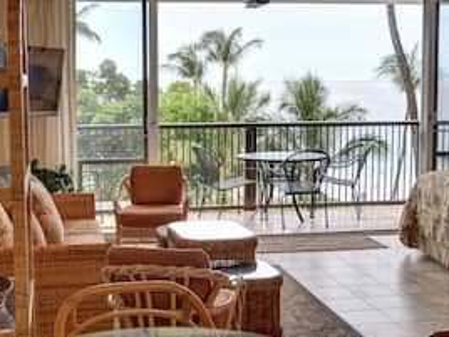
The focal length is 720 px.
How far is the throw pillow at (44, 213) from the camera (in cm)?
410.9
